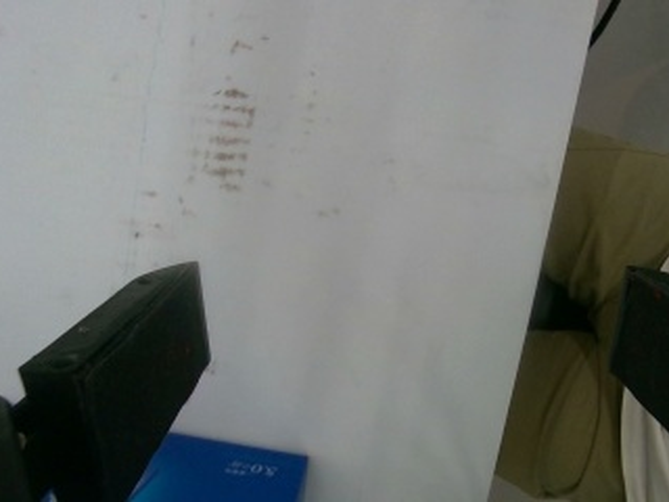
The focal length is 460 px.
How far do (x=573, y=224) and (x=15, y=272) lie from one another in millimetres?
488

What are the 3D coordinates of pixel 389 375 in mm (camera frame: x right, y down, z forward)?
(41, 92, 333)

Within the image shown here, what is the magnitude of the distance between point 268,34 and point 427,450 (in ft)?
1.064

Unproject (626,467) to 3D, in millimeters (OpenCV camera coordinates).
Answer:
(264, 196, 392)

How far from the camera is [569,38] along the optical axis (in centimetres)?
30.8

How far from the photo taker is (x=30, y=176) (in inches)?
13.58

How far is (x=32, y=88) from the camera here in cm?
34.1

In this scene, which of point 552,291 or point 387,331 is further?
point 552,291

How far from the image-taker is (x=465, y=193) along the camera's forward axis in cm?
31.9

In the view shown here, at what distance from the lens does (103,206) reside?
34.2cm

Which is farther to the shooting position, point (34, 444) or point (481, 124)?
point (481, 124)

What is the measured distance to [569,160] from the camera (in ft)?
1.404

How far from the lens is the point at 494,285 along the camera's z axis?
0.322 meters

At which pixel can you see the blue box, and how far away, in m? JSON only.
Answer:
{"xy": [226, 473], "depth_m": 0.289}

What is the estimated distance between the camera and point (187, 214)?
33.8 cm

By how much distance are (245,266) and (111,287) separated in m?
0.102

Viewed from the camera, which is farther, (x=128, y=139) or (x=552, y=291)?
(x=552, y=291)

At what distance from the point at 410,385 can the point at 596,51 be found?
91.1 centimetres
